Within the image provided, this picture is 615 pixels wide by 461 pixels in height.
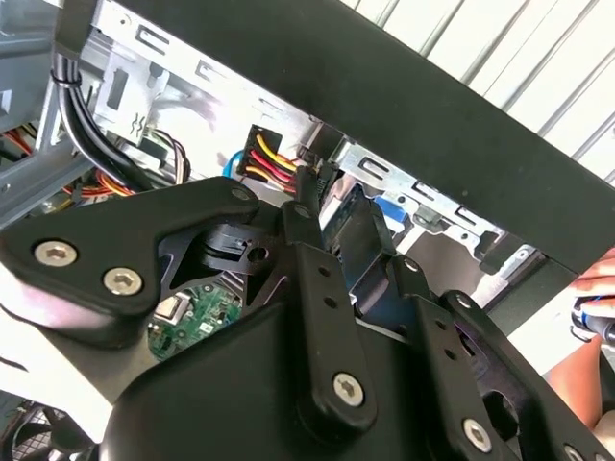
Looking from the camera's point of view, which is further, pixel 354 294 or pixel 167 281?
pixel 354 294

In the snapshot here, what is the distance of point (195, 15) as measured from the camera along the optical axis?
12.3cm

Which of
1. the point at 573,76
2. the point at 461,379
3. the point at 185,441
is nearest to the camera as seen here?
the point at 185,441

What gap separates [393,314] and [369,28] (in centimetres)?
9.0

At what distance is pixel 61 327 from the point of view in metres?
0.064

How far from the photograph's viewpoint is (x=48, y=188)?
0.237 m

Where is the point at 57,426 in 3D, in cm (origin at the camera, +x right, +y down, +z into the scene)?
(-22.8, 18.1, 34.3)

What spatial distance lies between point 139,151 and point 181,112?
0.048 m

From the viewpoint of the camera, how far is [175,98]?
1.000 ft

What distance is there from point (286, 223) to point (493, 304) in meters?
0.118

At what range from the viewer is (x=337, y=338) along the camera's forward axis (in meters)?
0.073

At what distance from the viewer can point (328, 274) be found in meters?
0.092

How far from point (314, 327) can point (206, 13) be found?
0.107 m

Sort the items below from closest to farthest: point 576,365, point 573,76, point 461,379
point 461,379 < point 573,76 < point 576,365

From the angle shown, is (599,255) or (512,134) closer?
(512,134)

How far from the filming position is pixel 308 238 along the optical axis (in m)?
0.110

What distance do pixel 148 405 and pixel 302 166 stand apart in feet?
0.377

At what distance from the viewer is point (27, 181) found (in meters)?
0.215

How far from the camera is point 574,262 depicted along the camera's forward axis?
0.160m

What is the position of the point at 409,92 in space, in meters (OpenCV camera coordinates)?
(0.035, -0.047, 0.130)

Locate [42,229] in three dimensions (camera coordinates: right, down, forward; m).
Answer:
(-0.048, 0.000, 0.069)

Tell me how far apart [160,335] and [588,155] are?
0.446m

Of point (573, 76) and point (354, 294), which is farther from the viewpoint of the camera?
point (573, 76)
